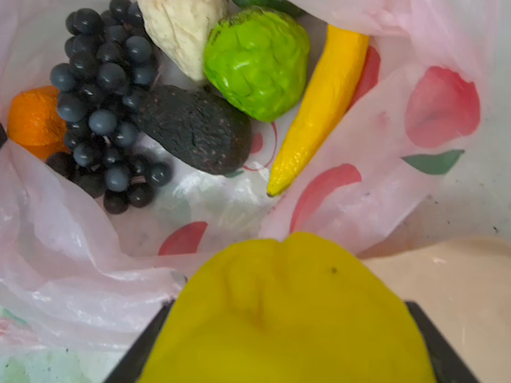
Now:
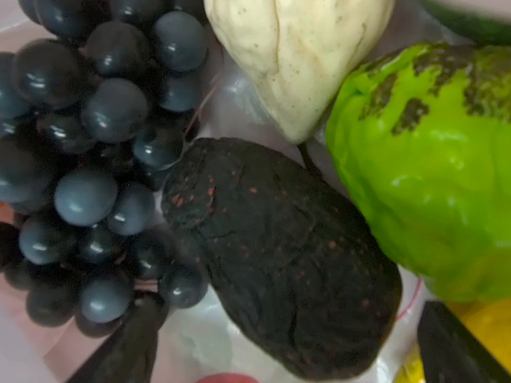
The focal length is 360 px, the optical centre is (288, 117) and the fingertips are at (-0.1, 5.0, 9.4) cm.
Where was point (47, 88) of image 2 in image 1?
[83, 68]
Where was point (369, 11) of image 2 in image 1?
[208, 11]
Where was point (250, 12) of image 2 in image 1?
[159, 21]
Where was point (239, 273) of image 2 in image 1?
[172, 123]
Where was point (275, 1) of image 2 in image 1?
[167, 15]
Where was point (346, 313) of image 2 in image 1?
[214, 126]
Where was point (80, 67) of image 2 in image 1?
[96, 61]
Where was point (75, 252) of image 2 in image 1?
[101, 160]
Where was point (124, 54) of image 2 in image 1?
[114, 54]
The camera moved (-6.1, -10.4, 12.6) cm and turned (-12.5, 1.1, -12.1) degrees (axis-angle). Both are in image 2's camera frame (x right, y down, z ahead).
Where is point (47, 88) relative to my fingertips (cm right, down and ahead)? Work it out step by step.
In image 1: (83, 68)
Lens distortion: small
Without the rotation = (83, 68) rotated by (12.5, -1.1, 12.1) degrees = (84, -64)
Shift in y = -64 − 88 = -152 px
Pixels from centre = -64 − 117 = -181 px
Depth = (focal length × move down − pixels from centre × move ahead) / shift = (360 × (-10.4) − (-181) × 12.6) / (-152) = (-3744 − (-2280.6)) / (-152) = -1463.4 / (-152) = 9.6 cm
Right of the camera = (x − centre x) × depth / focal length = (47 − 288) × 9.6 / 360 = -6.4 cm
Down from the camera = (y − centre y) × depth / focal length = (88 − 117) × 9.6 / 360 = -0.8 cm
Offset = (right, down, depth) − fingertips = (-6.4, -0.8, 9.6) − (-0.1, 5.0, 9.4) = (-6.3, -5.8, 0.2) cm
Between the fingers? no
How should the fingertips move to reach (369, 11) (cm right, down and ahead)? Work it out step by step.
In image 1: (208, 11)
Lens distortion: small
Without the rotation = (208, 11) rotated by (12.5, -1.1, 12.1) degrees = (228, -99)
Shift in x = 228 − 369 = -141 px
Pixels from centre = 228 − 288 = -60 px
Depth = (focal length × move right − pixels from centre × move ahead) / shift = (360 × (-6.1) − (-60) × 12.6) / (-141) = (-2196 − (-756)) / (-141) = -1440 / (-141) = 10.2 cm
Right of the camera ≈ 2.3 cm
Down from the camera ≈ -2.8 cm
Offset = (right, down, depth) − fingertips = (2.3, -2.8, 10.2) − (-0.1, 5.0, 9.4) = (2.4, -7.8, 0.8) cm
Between the fingers? no
